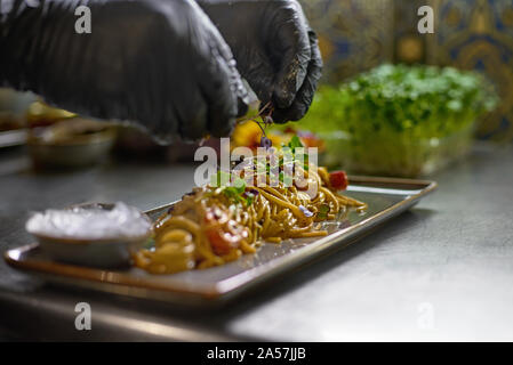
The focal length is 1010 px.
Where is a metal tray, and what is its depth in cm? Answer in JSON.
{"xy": [241, 269], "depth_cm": 69.4}
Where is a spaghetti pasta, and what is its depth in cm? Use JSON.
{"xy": [241, 221], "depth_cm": 75.1}
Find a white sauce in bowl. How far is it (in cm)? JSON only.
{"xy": [90, 222], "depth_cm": 68.3}
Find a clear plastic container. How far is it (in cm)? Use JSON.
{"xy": [394, 153], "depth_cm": 112.8}
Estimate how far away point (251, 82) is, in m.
0.87
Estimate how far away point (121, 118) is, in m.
0.66
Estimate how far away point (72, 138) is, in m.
1.25
